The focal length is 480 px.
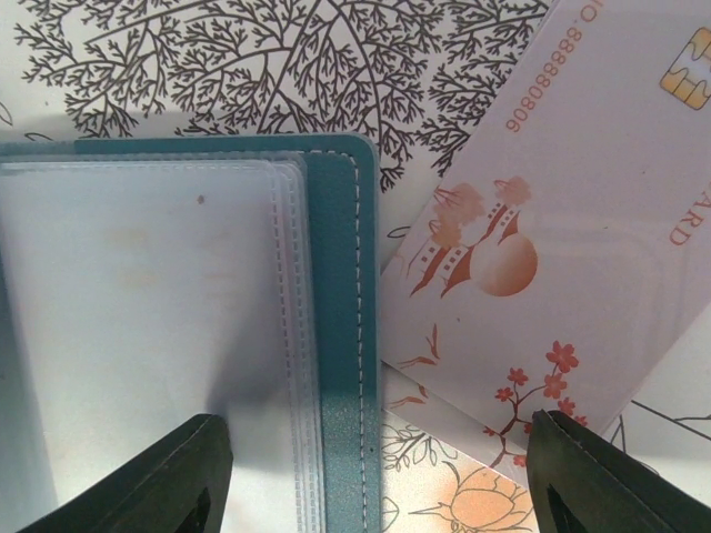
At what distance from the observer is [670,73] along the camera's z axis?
3.16 inches

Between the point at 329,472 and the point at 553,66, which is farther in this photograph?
the point at 329,472

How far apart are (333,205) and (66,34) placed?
63mm

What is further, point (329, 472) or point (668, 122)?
point (329, 472)

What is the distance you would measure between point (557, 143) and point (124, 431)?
0.103m

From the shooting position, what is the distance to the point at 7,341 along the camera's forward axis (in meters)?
0.099

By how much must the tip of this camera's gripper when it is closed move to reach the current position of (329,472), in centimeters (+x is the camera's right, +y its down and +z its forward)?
(-1.1, 1.0, 0.8)

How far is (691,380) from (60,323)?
0.125 metres

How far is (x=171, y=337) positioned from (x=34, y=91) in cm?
5.7

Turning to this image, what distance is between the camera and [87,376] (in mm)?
98

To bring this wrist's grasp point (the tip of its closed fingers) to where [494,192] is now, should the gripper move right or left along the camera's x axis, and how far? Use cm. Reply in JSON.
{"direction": "right", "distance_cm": 2.0}

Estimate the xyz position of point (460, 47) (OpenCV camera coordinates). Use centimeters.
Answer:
(1.9, -4.0, 8.5)

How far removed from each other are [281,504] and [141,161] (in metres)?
0.076

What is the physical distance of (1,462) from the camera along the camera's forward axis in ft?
0.336

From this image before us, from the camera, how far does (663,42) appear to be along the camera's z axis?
80mm

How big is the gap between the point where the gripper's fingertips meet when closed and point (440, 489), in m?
0.020

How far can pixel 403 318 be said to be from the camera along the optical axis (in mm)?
95

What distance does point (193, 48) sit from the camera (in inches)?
3.62

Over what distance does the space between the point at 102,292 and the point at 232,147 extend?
0.124 feet

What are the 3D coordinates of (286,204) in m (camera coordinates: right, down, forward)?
(-0.012, -0.011, 0.087)

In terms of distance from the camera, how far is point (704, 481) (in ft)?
0.308

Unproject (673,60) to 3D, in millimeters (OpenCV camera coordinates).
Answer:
(55, -36, 80)

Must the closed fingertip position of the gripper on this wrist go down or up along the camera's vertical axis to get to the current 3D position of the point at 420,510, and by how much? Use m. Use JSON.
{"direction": "down", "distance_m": 0.019}

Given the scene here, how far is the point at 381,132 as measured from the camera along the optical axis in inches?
3.54
